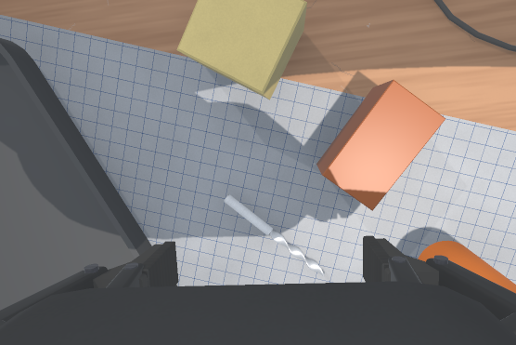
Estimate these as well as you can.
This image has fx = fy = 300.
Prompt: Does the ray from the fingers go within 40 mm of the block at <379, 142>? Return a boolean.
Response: false

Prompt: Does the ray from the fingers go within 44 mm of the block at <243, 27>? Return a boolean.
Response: false

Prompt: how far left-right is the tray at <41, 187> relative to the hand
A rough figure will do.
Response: About 15 cm to the left, I think.

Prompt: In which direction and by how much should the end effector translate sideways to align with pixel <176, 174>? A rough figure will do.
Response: Best guess: 6 cm to the left.

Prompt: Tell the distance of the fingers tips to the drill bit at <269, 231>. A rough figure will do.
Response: The fingertips are 5 cm from the drill bit at <269, 231>.

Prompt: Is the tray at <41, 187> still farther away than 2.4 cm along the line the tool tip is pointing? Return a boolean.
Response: true

